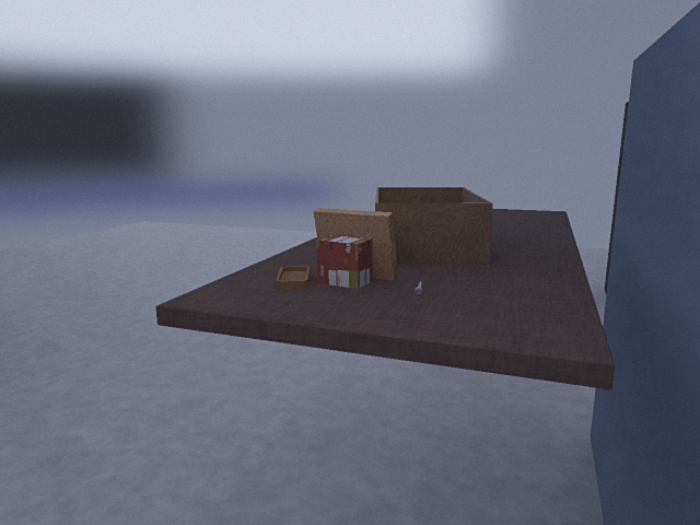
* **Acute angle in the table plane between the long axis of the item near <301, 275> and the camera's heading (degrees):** 2
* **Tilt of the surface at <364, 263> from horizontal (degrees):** 90
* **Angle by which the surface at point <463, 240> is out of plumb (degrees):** 0
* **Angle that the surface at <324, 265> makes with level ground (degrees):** 90
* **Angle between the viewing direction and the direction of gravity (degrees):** 77
